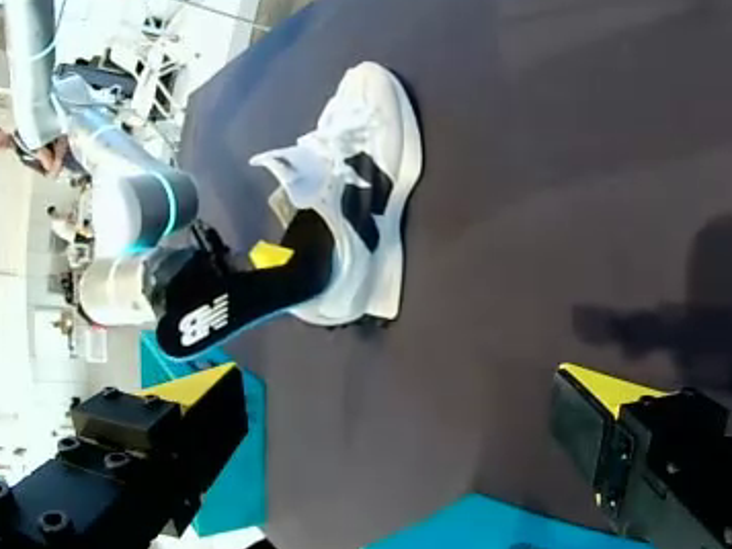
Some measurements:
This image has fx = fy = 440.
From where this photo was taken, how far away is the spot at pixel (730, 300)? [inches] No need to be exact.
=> About 9 in.
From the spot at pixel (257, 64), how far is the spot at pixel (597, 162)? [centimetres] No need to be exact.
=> About 71 cm.
